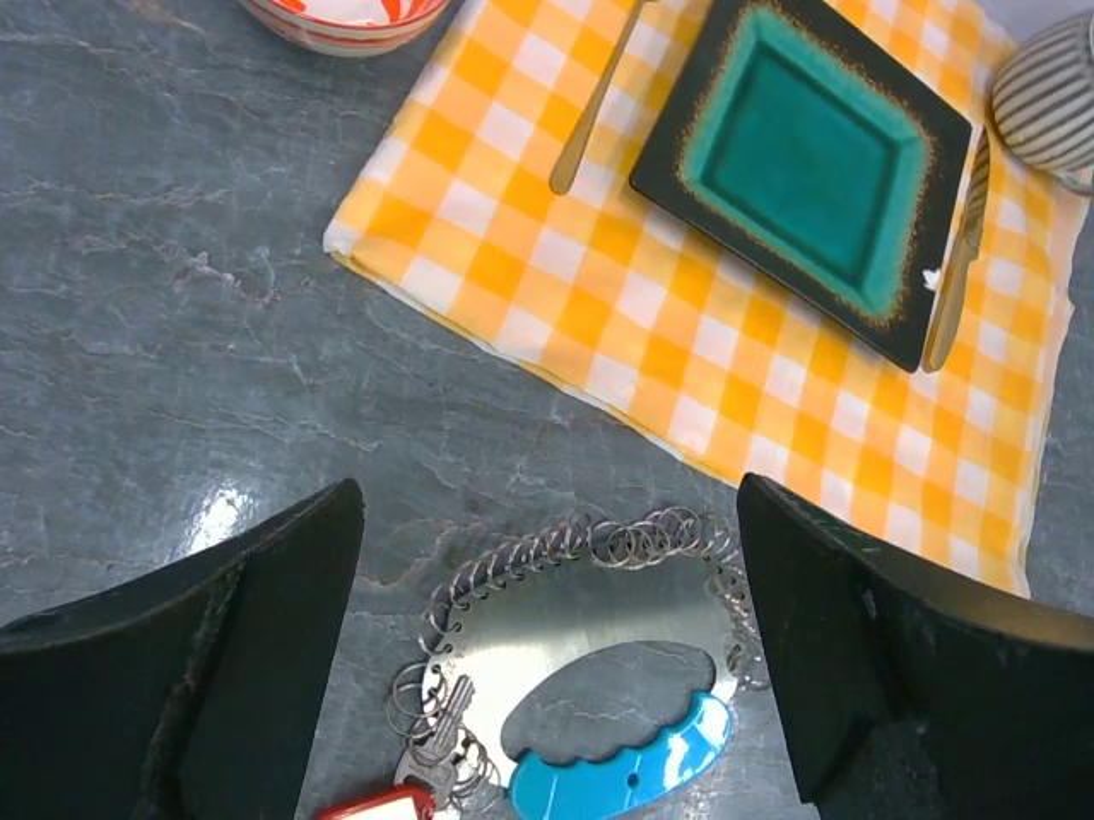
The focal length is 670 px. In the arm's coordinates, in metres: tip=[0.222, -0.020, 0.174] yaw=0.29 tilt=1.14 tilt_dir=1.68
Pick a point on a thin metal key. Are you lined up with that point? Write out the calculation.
Thin metal key: at (428, 764)
Where the gripper would land if lowered vertically: (420, 533)
Gap right in the picture ≈ 0.008 m
Gap up in the picture ≈ -0.097 m
Picture right, in the arm's axes = (cos(yaw), sin(yaw)) = (cos(0.29), sin(0.29)) = (0.958, 0.286)
Picture up, in the arm's axes = (-sin(yaw), cos(yaw)) = (-0.286, 0.958)
Move = gap right × picture right + gap up × picture up = 0.008 × (0.958, 0.286) + (-0.097) × (-0.286, 0.958) = (0.035, -0.091) m
Target = tip + move = (0.222, -0.020) + (0.035, -0.091) = (0.257, -0.111) m
Distance to move = √(0.035² + (-0.091)²) = 0.097 m
Lined up (within 0.02 m)? 0.097 ≥ 0.02, so no
